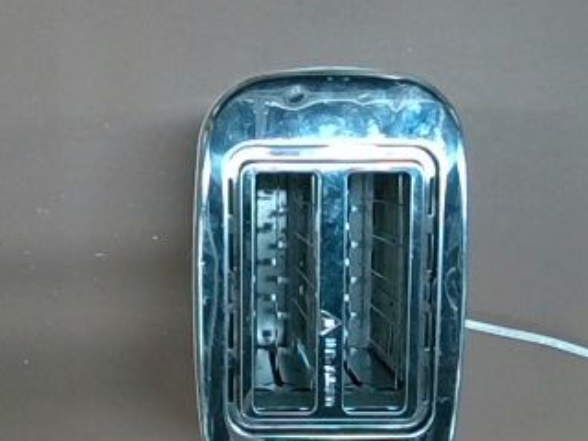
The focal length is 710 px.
[request] Would the toaster at (331,305) be farther from the viewpoint than the surface at (572,285)? Answer in JSON.
[reply] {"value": false}
[request] camera to the surface at (124,208) distance pls
(Unit: inches) Answer in JSON.
[reply] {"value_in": 22.4}
[request] Guess how far the surface at (147,278) is from the lens. (Unit: inches) Answer in JSON.
[reply] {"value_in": 22.6}
[request] Along the viewing direction, how far away is the surface at (333,114), in inches? Answer in JSON.
[reply] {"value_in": 15.8}
[request] Quick one: depth of the surface at (138,377), in inches? Answer in JSON.
[reply] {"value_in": 22.8}
[request] Is the surface at (239,133) nearer to the camera than the surface at (21,362), or the other way round? Answer in JSON.
[reply] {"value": "surface at (239,133)"}
[request] The surface at (138,377) is how far from the toaster at (331,305), in inches? Answer in JSON.
[reply] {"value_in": 9.5}
